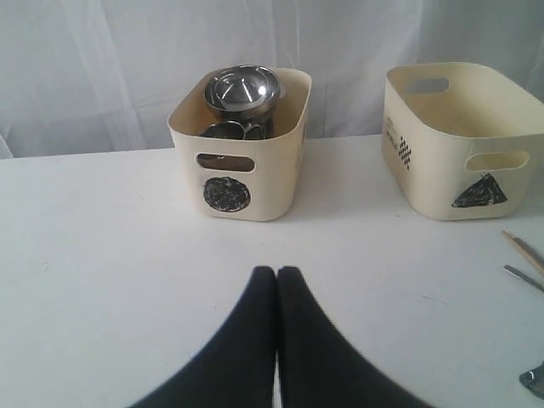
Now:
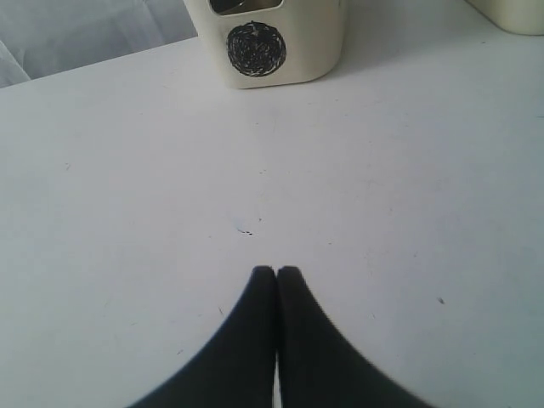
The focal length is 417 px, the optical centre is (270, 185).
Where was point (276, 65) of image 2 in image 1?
[240, 207]
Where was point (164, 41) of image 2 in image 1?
[144, 140]
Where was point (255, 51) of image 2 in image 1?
[225, 195]
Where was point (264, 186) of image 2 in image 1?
[219, 323]
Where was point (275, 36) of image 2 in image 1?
[244, 190]
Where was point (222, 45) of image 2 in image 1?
[199, 186]
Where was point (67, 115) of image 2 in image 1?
[48, 209]
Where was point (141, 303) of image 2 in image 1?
out of view
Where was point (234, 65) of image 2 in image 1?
[206, 200]
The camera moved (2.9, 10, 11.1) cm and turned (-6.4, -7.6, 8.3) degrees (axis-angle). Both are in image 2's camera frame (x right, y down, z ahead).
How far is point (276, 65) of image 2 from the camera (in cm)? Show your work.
In image 1: (240, 207)
Lens distortion: small
With the camera's turn undone = (240, 207) rotated by (6.4, 7.6, -8.3) degrees = (295, 161)
Disparity in y = 161 - 65 = 96 px
Pixels from centre = 161 - 185 = -24 px
Depth = (focal length · move down - pixels from centre · move ahead) / disparity = (417 · 10 - (-24) · 11.1) / 96 = (4170 - (-266.4)) / 96 = 4436.4 / 96 = 46.2 cm
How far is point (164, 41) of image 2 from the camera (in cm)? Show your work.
In image 1: (144, 140)
Lens distortion: small
With the camera's turn undone = (144, 140) rotated by (6.4, 7.6, -8.3) degrees = (192, 109)
Disparity in y = 109 - 41 = 68 px
Pixels from centre = 109 - 185 = -76 px
Depth = (focal length · move down - pixels from centre · move ahead) / disparity = (417 · 10 - (-76) · 11.1) / 68 = (4170 - (-843.6)) / 68 = 5013.6 / 68 = 73.7 cm
